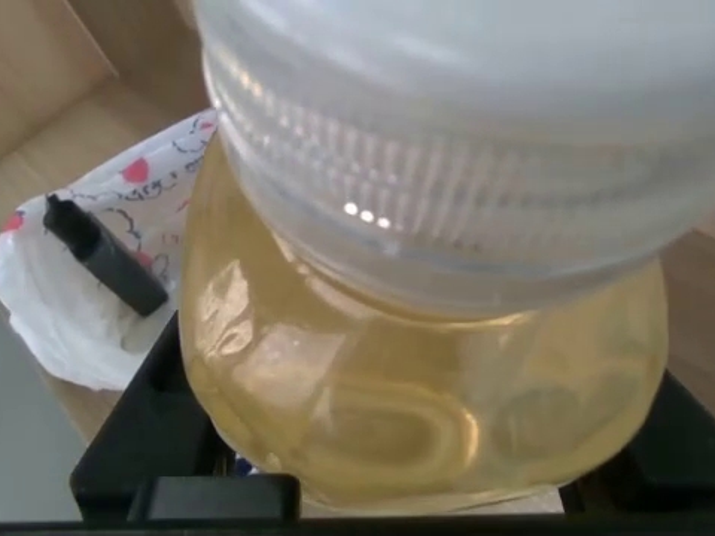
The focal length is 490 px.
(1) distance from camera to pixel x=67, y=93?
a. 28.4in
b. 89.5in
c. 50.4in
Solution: a
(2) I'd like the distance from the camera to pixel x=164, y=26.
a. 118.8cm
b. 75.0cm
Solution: b
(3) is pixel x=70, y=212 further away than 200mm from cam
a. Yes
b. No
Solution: a
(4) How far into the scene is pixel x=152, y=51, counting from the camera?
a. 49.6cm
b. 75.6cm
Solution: b
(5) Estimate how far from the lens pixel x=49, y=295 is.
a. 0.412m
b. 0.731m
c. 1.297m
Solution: a
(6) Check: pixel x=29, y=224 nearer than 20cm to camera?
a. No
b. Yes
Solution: a
